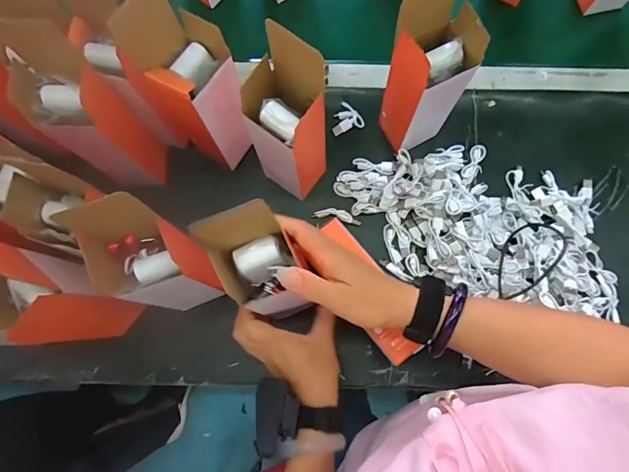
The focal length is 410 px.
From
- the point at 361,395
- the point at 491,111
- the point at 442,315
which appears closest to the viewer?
the point at 442,315

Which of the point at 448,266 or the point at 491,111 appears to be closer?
the point at 448,266

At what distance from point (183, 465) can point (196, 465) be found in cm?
3.8

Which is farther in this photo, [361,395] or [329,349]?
[361,395]

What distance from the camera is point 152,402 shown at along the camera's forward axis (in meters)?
1.06

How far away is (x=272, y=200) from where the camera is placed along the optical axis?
1.874 feet

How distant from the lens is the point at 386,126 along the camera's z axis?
0.55 meters

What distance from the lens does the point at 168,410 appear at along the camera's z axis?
1.00 m

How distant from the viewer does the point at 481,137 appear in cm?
56.6

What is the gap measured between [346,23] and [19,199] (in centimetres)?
50.5

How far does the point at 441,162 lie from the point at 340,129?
14.5cm

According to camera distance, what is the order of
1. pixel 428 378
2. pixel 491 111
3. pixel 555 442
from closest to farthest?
pixel 555 442 < pixel 428 378 < pixel 491 111

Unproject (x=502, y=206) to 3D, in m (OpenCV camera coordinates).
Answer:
(0.239, -0.037, 0.513)

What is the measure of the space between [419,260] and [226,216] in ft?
0.88

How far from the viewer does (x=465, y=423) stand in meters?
0.29

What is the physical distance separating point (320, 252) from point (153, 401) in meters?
0.93

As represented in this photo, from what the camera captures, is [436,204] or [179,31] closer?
[179,31]

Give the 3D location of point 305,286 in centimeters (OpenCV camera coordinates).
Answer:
(-0.7, 4.0, 32.5)

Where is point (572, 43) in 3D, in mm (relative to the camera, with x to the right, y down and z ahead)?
(399, -298, 624)

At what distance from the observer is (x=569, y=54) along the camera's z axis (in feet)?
2.05

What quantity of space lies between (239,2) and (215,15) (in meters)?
0.04

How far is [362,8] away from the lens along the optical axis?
627 mm

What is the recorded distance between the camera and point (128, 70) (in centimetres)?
40.1
